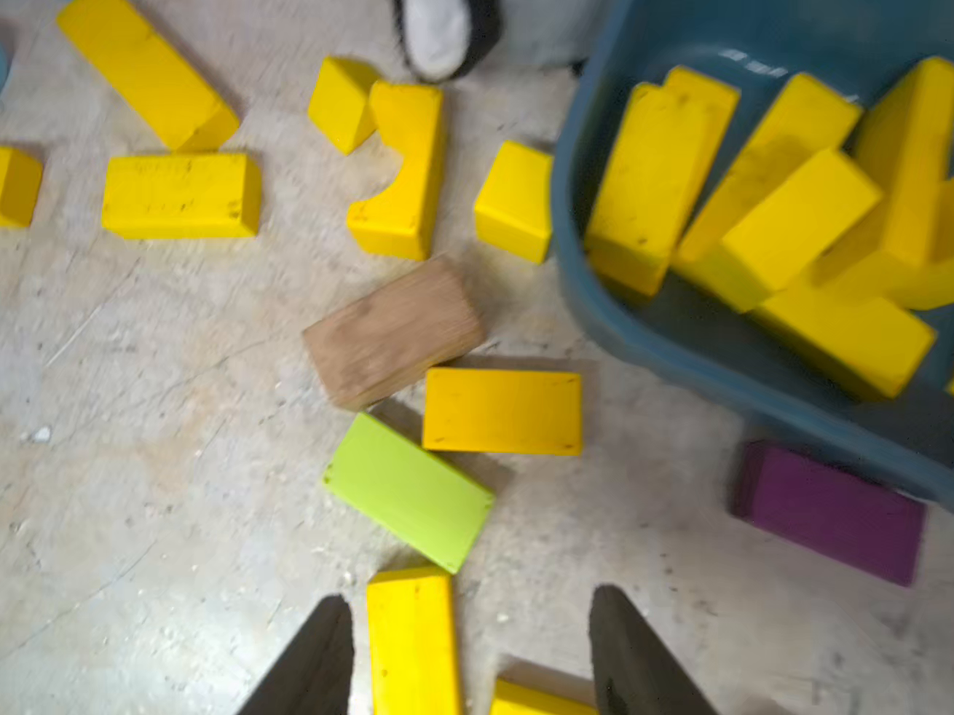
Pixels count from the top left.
how to center the jaws on the blue bin located at (755, 4)? left or right, up or down, how much
(in inches)
Right: 4.5 inches; up: 4.6 inches.

depth from camera for the yellow block located at (143, 68)
(in inches)
Around 8.5 inches.

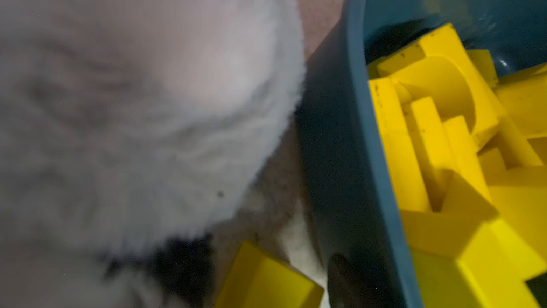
depth from camera for the yellow cube located at (268, 301)
(in inches)
Around 3.3 inches.

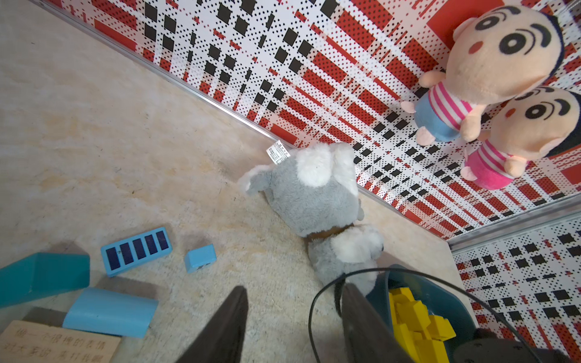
depth from camera for the yellow cube located at (440, 329)
(in inches)
Around 13.4 inches.

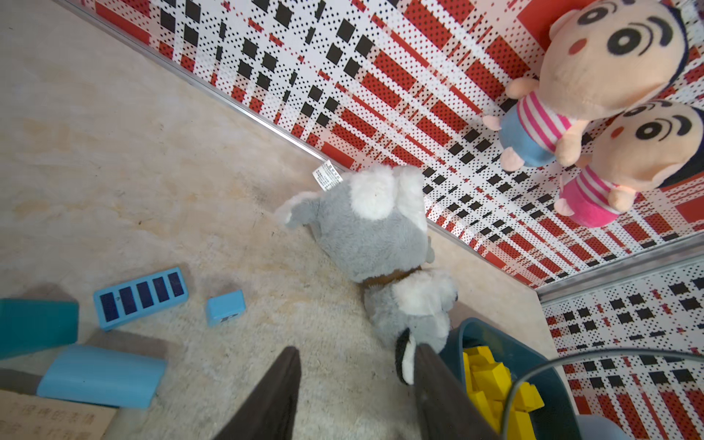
depth from camera for the grey plush dog located at (365, 219)
(in inches)
Around 11.1 inches.

